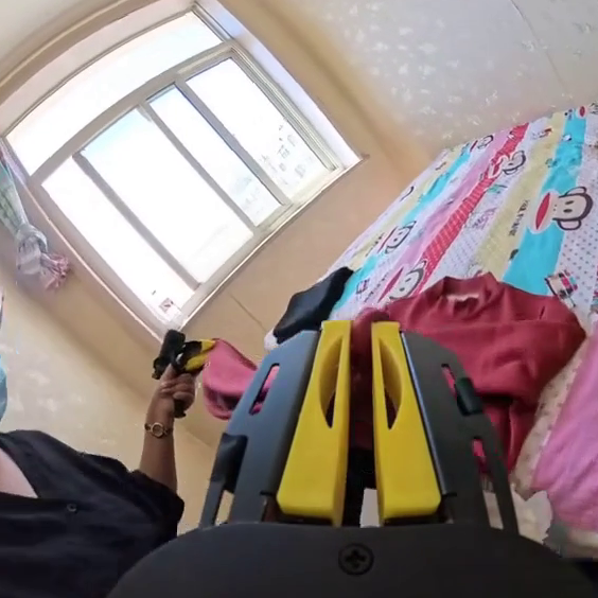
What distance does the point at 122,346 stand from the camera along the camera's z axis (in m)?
1.837

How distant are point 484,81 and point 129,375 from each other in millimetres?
2960

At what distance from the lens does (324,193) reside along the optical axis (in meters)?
2.162

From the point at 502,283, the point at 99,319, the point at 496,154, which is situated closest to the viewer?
the point at 502,283

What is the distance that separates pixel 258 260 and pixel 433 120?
163.0cm

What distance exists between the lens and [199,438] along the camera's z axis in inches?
78.44

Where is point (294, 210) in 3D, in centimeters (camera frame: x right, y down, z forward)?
(-4.8, -65.9, 220.2)

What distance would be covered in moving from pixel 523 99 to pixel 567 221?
131.8 cm

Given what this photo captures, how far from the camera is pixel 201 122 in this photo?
2.128m

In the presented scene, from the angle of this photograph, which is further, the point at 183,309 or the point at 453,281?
the point at 183,309

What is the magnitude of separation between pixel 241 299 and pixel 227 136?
4.245ft

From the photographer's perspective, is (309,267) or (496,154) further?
(309,267)

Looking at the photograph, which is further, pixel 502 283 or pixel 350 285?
pixel 350 285

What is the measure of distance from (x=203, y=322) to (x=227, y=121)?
1.584 m

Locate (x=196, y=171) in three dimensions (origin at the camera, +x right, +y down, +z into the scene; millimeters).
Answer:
(-790, -956, 2123)

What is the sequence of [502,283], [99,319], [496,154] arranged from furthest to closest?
[99,319], [496,154], [502,283]

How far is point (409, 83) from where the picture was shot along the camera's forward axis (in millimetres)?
1755

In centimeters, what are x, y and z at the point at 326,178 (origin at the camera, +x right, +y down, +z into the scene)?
(19.4, -98.7, 235.3)

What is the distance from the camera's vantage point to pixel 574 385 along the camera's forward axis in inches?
12.48

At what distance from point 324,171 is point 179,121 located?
125.9 cm

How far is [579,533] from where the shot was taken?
0.614ft

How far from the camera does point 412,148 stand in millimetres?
2170

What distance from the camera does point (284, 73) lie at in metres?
2.062
